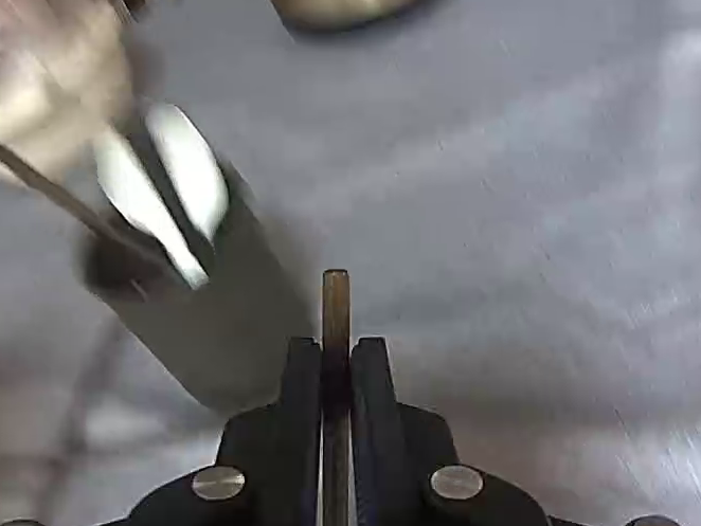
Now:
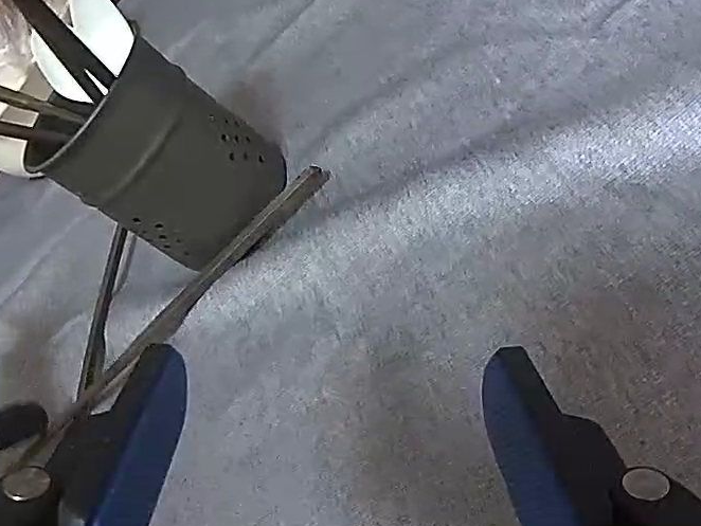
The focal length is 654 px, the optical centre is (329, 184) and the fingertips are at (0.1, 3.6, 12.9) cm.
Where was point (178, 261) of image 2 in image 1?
[185, 389]
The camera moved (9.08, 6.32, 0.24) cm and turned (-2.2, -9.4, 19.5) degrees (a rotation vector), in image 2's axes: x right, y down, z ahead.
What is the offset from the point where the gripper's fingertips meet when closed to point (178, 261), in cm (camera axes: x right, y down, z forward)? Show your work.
Same point in image 1: (185, 389)
Lens distortion: small
Corrected for the turn = (185, 389) rotated by (2.2, 9.4, -19.5) degrees = (364, 377)
Disparity in x = 364 - 178 = 186 px
Pixels from centre = 364 - 329 = 35 px
Depth = (focal length * move right - pixels from centre * move ahead) / disparity = (654 * 9.08 - 35 * 0.24) / 186 = (5938.32 - 8.4) / 186 = 5929.92 / 186 = 31.9 cm
Right of the camera: about -7.5 cm
Down from the camera: about 3.9 cm
From the fingertips = (right, down, depth) - fingertips = (-7.5, 3.9, 31.9) - (0.1, 3.6, 12.9) = (-7.6, 0.3, 19.0) cm
Would closing now pinch that exact spot? no
